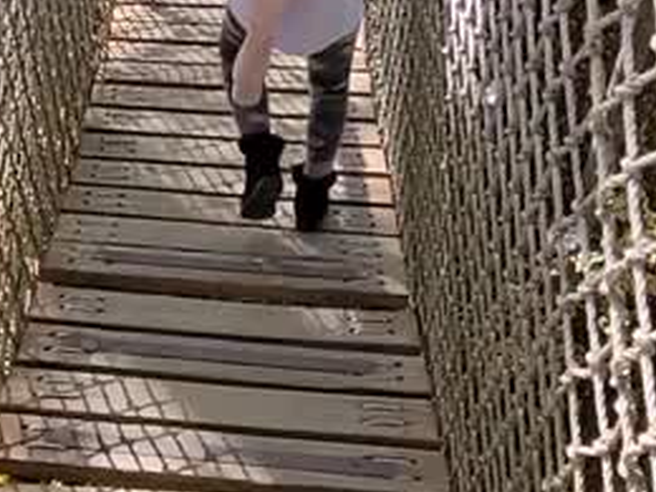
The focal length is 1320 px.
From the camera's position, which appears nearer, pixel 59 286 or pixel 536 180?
pixel 536 180

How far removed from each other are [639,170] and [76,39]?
1684 mm

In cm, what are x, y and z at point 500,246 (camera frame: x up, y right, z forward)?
(0, 22, 172)

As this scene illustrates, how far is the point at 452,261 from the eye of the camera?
6.59ft

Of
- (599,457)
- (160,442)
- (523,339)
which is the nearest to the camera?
(599,457)

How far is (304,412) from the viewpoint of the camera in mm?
2018

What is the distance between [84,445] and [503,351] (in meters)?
0.62

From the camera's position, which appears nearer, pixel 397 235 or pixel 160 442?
pixel 160 442

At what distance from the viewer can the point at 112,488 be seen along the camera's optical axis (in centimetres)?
184

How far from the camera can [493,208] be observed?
1.78 metres

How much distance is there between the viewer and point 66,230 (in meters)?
2.36

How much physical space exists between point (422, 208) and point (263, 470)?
58 centimetres

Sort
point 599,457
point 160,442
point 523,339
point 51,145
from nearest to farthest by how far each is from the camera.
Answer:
point 599,457, point 523,339, point 160,442, point 51,145

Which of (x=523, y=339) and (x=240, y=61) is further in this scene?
(x=240, y=61)

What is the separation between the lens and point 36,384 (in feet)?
6.56

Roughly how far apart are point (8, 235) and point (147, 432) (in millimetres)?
388

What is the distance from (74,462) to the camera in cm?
186

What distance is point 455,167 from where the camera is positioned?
202cm

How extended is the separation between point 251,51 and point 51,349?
580 millimetres

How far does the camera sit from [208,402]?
2005 millimetres

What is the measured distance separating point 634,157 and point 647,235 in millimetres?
72

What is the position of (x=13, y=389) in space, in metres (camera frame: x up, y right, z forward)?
(-0.22, -0.47, 1.98)

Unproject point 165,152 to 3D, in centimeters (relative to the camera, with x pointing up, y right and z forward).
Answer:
(19, -32, 261)
